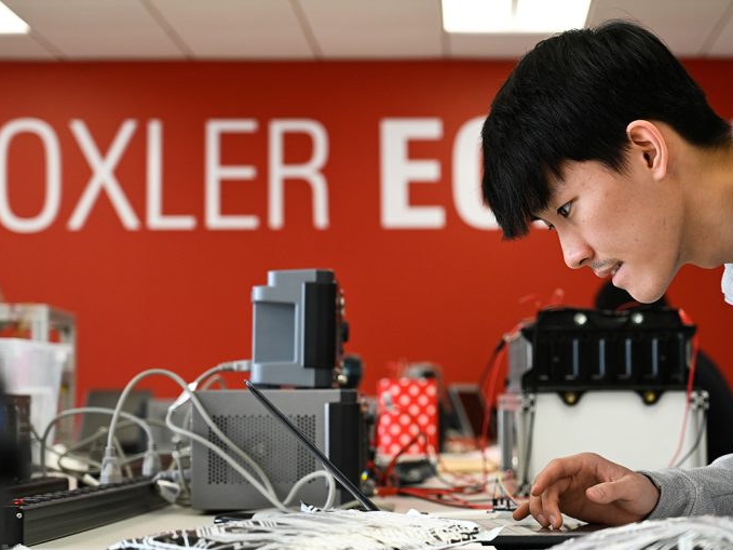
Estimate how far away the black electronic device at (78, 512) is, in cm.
113.3
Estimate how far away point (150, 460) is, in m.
1.515
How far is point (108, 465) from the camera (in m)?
1.431
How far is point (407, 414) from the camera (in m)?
2.648
